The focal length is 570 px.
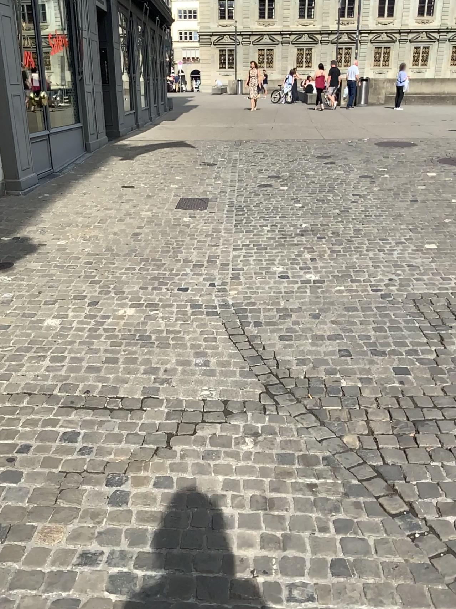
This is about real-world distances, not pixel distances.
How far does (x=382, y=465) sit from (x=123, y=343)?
5.66 ft

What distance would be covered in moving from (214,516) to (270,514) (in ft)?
0.71

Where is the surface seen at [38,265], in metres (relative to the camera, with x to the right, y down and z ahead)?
(-1.59, -0.33, 4.74)

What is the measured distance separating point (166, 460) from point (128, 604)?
2.42 feet

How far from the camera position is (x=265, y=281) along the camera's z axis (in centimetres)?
445

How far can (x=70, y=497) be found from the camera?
2190 mm

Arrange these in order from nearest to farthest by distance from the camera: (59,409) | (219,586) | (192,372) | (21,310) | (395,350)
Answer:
(219,586)
(59,409)
(192,372)
(395,350)
(21,310)

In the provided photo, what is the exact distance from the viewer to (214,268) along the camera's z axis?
4.73 metres

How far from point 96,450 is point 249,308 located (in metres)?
1.77

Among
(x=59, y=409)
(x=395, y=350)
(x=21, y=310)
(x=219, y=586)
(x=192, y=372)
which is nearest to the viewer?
(x=219, y=586)

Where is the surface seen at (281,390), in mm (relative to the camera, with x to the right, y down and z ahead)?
(282, 458, 3009)

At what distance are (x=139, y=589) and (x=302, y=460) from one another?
36.7 inches

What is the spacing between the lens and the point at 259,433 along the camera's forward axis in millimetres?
2657

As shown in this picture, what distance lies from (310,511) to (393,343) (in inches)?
61.8

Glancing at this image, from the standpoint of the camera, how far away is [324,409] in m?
2.85

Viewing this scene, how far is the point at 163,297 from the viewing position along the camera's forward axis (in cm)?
415

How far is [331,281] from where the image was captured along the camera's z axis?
4455mm

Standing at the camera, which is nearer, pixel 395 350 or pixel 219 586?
pixel 219 586

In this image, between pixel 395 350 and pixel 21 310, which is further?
pixel 21 310

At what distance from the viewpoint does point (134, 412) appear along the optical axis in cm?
279

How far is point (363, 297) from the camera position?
4148 mm

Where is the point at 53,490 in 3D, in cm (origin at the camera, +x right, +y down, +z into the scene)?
(-69, 73, 223)
